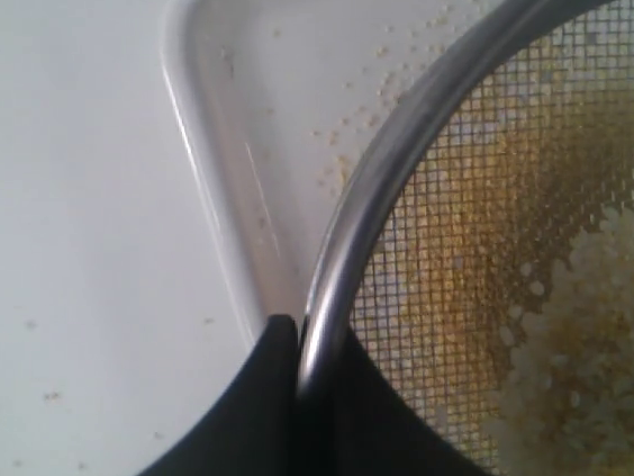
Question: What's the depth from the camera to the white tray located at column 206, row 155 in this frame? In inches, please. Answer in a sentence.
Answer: In this image, the depth of the white tray located at column 206, row 155 is roughly 6.3 inches.

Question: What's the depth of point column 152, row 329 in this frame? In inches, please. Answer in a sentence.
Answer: In this image, the depth of point column 152, row 329 is roughly 6.6 inches.

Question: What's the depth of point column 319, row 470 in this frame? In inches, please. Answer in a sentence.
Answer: In this image, the depth of point column 319, row 470 is roughly 3.6 inches.

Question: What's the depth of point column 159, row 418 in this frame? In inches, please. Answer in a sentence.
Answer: In this image, the depth of point column 159, row 418 is roughly 6.7 inches.

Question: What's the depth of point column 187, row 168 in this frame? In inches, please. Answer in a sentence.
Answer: In this image, the depth of point column 187, row 168 is roughly 6.4 inches.

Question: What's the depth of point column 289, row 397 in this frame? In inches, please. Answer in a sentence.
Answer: In this image, the depth of point column 289, row 397 is roughly 3.4 inches.

